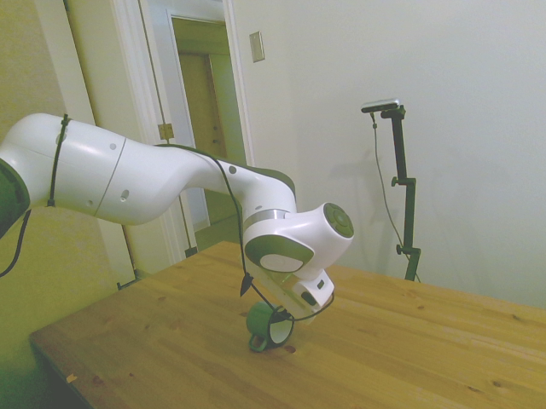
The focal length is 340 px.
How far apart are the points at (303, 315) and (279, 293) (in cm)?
6.3
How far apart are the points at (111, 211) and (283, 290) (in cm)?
37.7
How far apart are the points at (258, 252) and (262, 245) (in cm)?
1.4
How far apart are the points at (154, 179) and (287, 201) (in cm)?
22.4
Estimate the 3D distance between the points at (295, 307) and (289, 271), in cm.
15.4
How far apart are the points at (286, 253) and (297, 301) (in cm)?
19.3
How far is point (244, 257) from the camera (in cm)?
69.6
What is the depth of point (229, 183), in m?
0.56
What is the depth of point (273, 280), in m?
0.67
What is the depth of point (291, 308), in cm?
67.8
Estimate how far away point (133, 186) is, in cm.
39.9
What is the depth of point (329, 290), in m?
0.64
